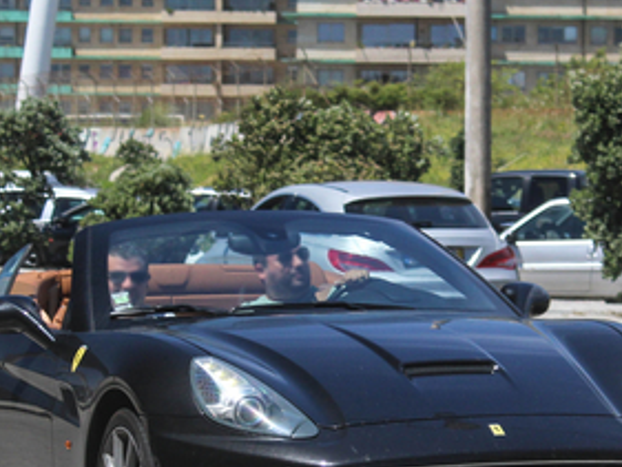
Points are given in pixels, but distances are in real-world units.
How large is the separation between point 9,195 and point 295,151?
6.10m

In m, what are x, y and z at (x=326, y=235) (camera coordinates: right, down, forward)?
(0.06, 0.01, 7.43)

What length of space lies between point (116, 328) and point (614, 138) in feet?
52.1

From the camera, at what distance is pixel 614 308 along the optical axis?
79.4ft

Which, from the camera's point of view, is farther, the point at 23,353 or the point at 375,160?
the point at 375,160

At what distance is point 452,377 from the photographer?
620 cm

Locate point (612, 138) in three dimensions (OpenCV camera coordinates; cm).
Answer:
(334, -106, 2228)

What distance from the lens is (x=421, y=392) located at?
606cm

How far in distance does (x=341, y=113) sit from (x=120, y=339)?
90.4ft

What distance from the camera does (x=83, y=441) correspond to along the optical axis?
655 cm

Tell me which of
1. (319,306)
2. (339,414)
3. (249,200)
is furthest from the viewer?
(249,200)

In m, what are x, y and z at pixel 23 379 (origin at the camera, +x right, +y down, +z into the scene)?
(-1.02, 0.52, 7.15)

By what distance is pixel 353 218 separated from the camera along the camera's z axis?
25.3 ft

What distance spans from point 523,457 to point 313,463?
2.06 ft

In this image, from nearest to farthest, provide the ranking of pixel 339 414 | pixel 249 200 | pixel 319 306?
pixel 339 414, pixel 319 306, pixel 249 200

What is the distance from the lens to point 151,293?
7161 millimetres

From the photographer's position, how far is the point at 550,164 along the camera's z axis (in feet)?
203

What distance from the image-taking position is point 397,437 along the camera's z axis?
587 cm

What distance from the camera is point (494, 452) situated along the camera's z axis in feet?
19.3

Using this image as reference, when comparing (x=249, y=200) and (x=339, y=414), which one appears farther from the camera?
(x=249, y=200)

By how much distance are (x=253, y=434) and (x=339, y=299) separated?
4.18 feet

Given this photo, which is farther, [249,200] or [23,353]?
[249,200]

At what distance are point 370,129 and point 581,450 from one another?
28.0 meters
